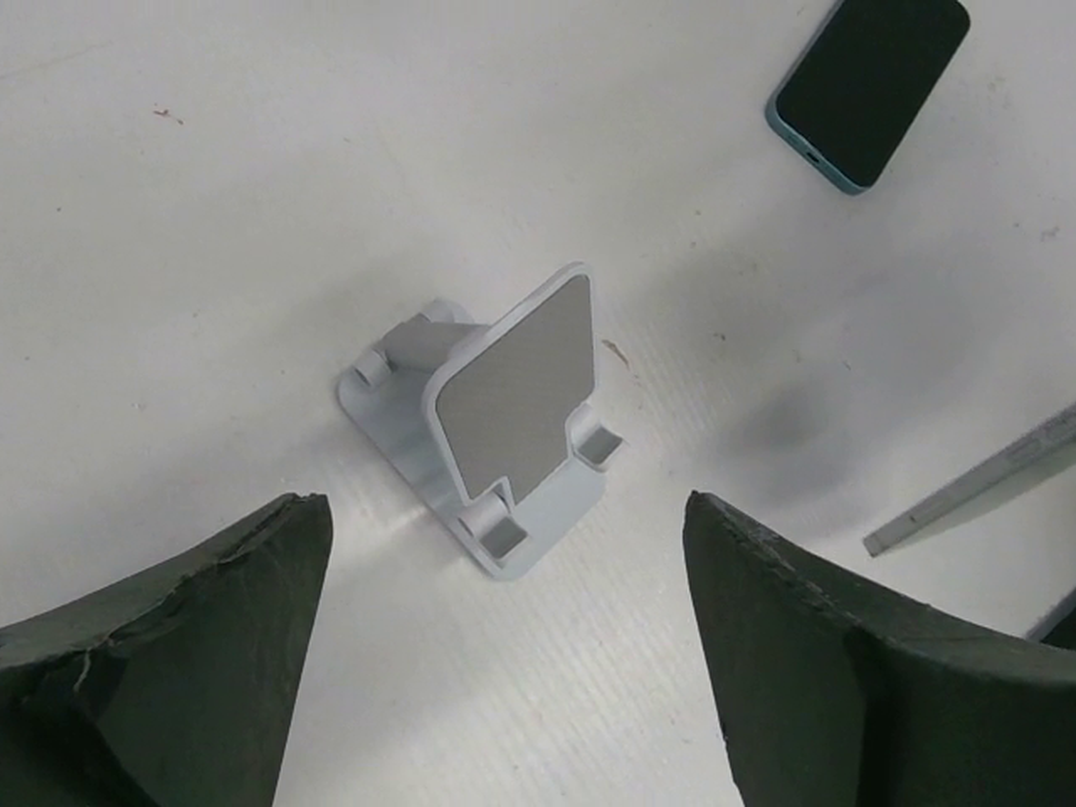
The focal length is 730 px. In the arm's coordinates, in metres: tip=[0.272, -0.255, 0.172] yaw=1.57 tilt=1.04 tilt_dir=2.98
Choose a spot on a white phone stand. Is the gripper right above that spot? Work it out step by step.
White phone stand: pixel (463, 394)
Spot straight below the gripper: (408, 507)
Offset right in the image ≈ 0.001 m
Offset up in the image ≈ 0.029 m
Image right, in the arm's axes = (cos(yaw), sin(yaw)) = (cos(1.57), sin(1.57)) = (0.001, 1.000)
Image up, in the arm's axes = (-sin(yaw), cos(yaw)) = (-1.000, 0.001)
Move = offset right · image right + offset up · image up = 0.001 · (0.001, 1.000) + 0.029 · (-1.000, 0.001) = (-0.029, 0.001) m
New position = tip + move = (0.272, -0.255) + (-0.029, 0.001) = (0.243, -0.254) m
Distance to move = √((-0.029)² + 0.001²) = 0.029 m
Lined up (within 0.02 m)? 0.029 ≥ 0.02, so no
